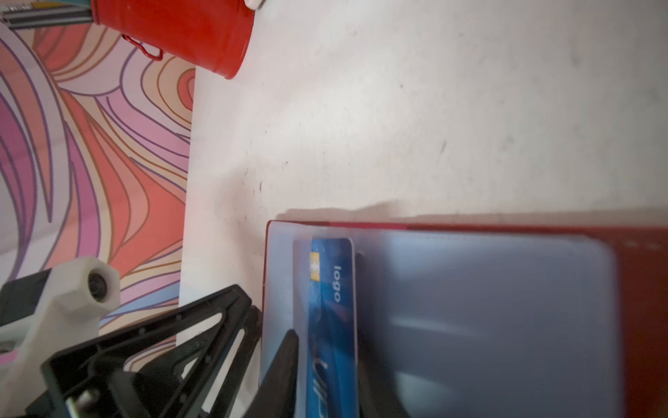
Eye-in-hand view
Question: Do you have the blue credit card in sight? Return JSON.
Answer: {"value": true}

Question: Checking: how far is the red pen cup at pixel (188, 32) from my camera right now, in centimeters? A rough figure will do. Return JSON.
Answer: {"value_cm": 21}

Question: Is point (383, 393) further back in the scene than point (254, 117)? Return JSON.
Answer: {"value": false}

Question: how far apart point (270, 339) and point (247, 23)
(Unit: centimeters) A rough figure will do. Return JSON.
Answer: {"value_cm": 26}

